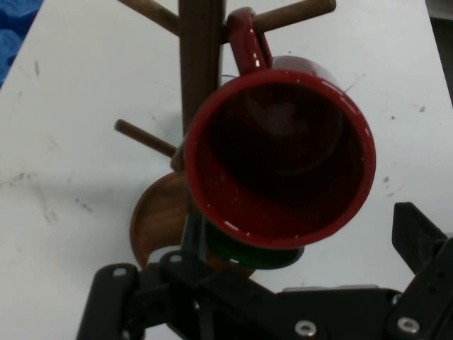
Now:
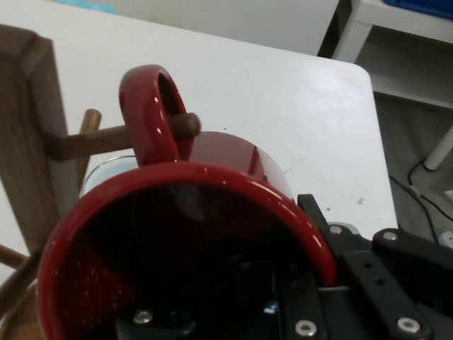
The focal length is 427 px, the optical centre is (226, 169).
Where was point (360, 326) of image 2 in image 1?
on the gripper
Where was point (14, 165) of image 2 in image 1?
[195, 49]
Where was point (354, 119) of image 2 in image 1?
[411, 34]
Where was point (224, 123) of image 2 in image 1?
[288, 47]
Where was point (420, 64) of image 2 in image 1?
out of view
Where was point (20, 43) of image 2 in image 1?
out of view
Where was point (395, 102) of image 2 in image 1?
[440, 27]
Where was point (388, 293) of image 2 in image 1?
on the gripper
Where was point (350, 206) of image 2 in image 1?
[412, 114]
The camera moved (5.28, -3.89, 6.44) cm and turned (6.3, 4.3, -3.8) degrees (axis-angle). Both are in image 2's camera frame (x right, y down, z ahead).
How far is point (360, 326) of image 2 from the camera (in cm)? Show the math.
Same point in image 1: it moves with the camera, so can't triangulate
Estimated depth ≈ 10.2 cm
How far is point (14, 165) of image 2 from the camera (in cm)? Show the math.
Same point in image 1: (195, 49)
Lens distortion: small
With the camera's turn undone = (195, 49) rotated by (-6.3, -4.3, 3.8) degrees = (170, 95)
Shift in x = 170 - 14 = 156 px
Pixels from centre = 170 - 226 = -56 px
Depth = (focal length · move right - pixels from centre · move ahead) / shift = (427 · 5.28 - (-56) · 6.44) / 156 = (2254.56 - (-360.64)) / 156 = 2615.2 / 156 = 16.8 cm
